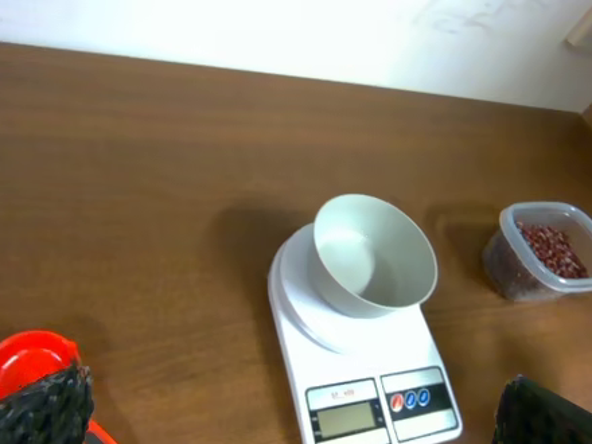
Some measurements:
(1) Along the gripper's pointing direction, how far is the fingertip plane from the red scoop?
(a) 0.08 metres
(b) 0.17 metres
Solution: (b)
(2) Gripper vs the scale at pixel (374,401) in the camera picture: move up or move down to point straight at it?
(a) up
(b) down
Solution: (b)
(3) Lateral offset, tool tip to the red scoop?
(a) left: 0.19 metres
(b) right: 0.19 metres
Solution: (a)
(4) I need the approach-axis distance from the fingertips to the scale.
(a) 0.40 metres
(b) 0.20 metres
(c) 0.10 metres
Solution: (b)
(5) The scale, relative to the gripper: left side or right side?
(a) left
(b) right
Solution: (b)
